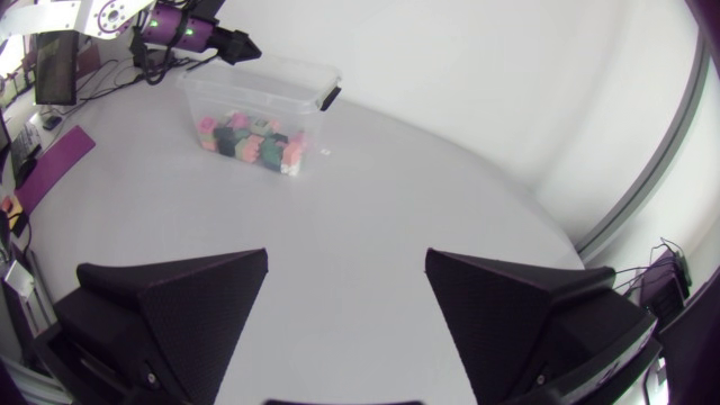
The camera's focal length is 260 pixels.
1. please estimate depth for the spot at pixel (393, 245)
(in millimeters)
Around 422mm
2. Going by depth from the camera, is the spot at pixel (396, 192) the nearer one relative to the spot at pixel (222, 264)? Answer yes or no.
No
3. How far do you reckon the spot at pixel (393, 245) is from the spot at pixel (278, 154) in millimeters?
Around 257mm
4. Need the closer of the spot at pixel (154, 270) and the spot at pixel (278, 154) to the camera.
The spot at pixel (154, 270)
5. I want to know how far the spot at pixel (207, 77) is from the spot at pixel (396, 192). (in millimeters)
Around 464mm
6. Looking at this photo, what's the depth of the spot at pixel (168, 132) in millimeters?
Around 509mm
7. From the camera, how far is the spot at pixel (207, 77) in millimeters?
Around 435mm
8. how far is the spot at pixel (154, 270) from the spot at pixel (168, 132) in real life
(in millimeters)
Around 632mm
